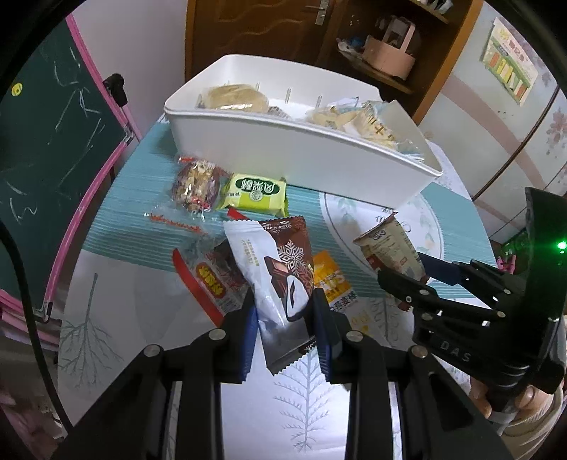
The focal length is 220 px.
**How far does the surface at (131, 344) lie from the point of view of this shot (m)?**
About 0.133 metres.

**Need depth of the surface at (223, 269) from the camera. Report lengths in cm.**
17.0 centimetres or so.

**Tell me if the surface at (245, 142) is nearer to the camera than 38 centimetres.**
yes

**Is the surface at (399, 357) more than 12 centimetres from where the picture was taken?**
no

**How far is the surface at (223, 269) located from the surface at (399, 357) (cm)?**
~14.0 centimetres

